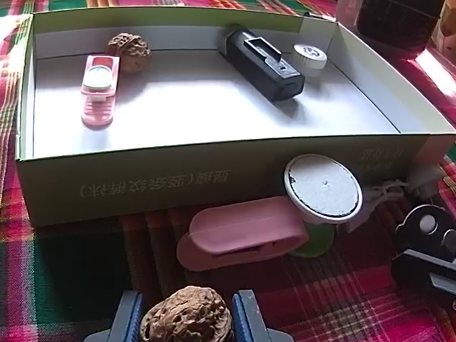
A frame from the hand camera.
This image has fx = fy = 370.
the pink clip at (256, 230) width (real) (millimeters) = 22
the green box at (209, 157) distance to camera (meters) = 0.137
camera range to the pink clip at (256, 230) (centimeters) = 12.9
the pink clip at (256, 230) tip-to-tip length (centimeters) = 4.7
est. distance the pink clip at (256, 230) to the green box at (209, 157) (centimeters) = 3.2
